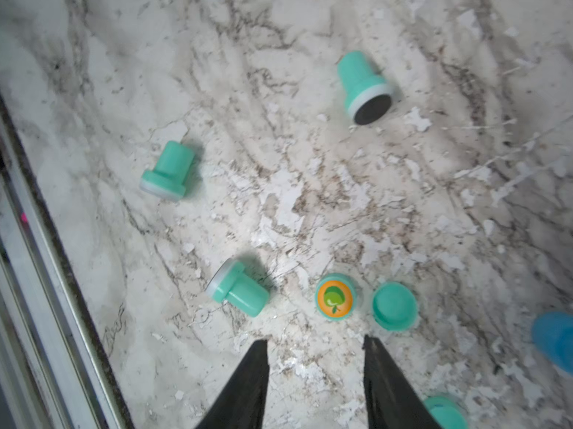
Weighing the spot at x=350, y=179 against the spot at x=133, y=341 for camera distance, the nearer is the spot at x=350, y=179.
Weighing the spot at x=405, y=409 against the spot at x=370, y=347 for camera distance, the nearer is the spot at x=405, y=409.
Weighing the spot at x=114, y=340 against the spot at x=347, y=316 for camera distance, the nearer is the spot at x=347, y=316.
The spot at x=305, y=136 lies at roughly 16.2 centimeters from the camera.
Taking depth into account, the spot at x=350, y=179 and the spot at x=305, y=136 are 3.9 centimeters apart.
